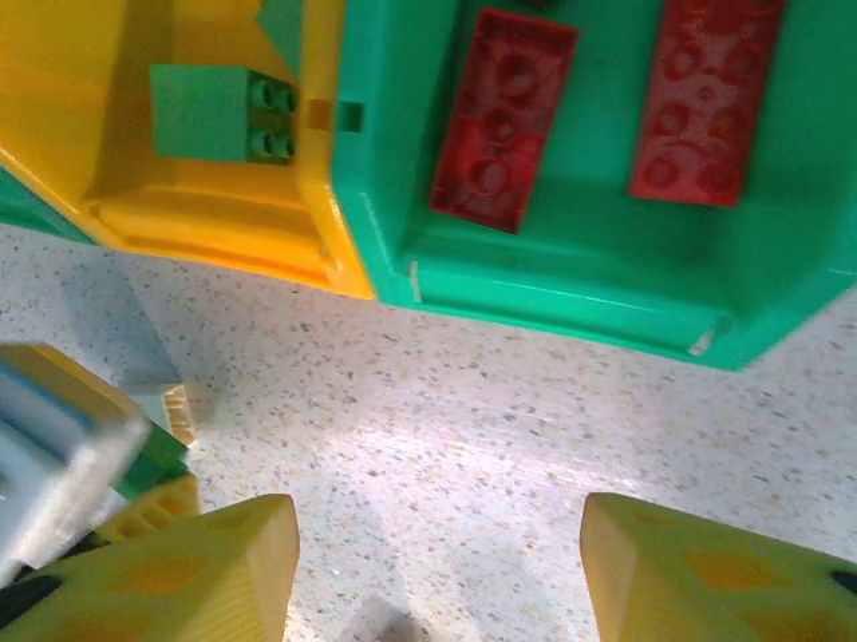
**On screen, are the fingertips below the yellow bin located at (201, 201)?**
Yes.

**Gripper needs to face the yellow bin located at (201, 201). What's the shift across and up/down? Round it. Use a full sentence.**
In the plane at right angles to the fingers, the tool must move to align with the yellow bin located at (201, 201) by 9cm left and 3cm up.

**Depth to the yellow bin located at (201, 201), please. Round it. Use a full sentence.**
From the viewpoint of this photo, the yellow bin located at (201, 201) is 20cm away.

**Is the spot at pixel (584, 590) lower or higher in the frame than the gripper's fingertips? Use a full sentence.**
The spot at pixel (584, 590) is lower in the frame.

